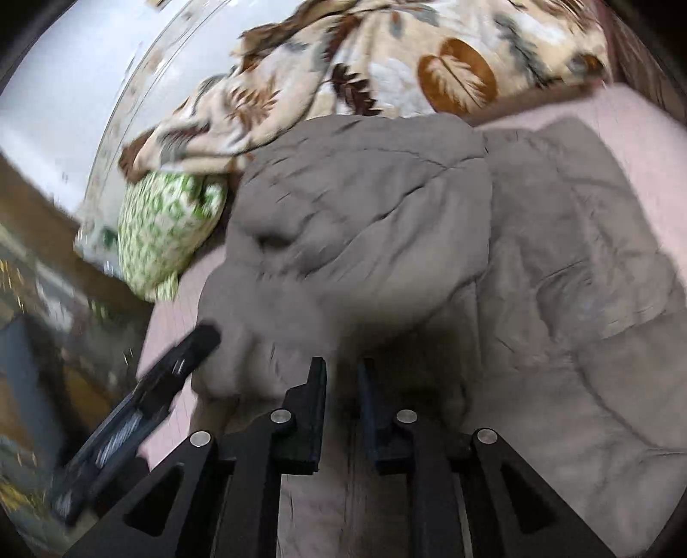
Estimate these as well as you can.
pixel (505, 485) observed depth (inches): 1.7
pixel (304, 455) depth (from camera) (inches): 2.6
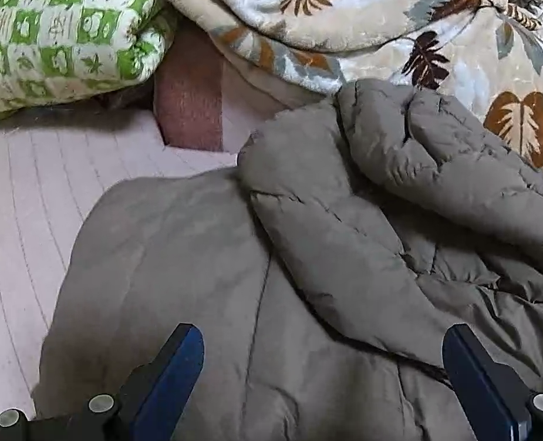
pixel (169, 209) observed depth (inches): 8.6
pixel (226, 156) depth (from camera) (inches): 17.1
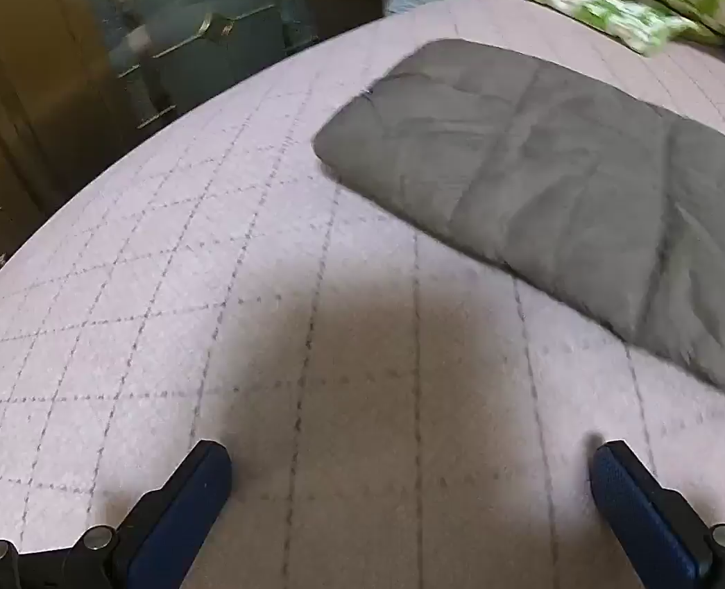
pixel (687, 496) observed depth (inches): 3.3
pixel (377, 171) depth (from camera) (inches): 6.3
